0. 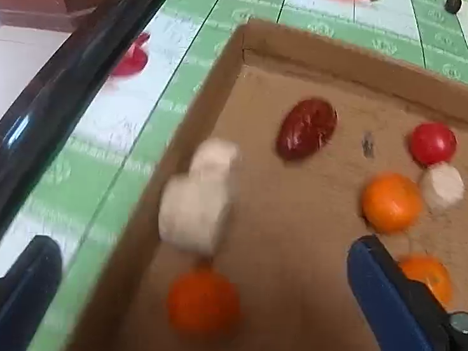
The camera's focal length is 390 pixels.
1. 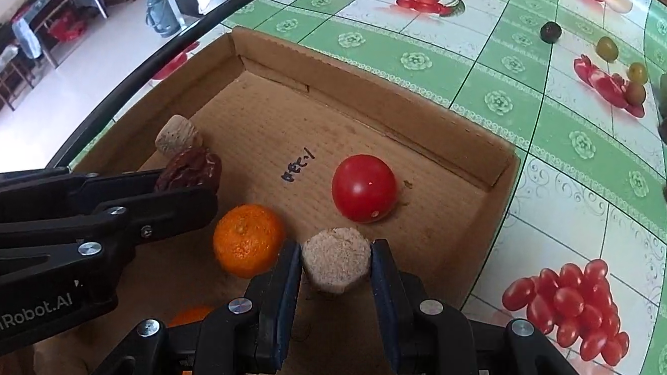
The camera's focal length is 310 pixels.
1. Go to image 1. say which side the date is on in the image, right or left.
left
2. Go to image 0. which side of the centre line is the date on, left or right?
right
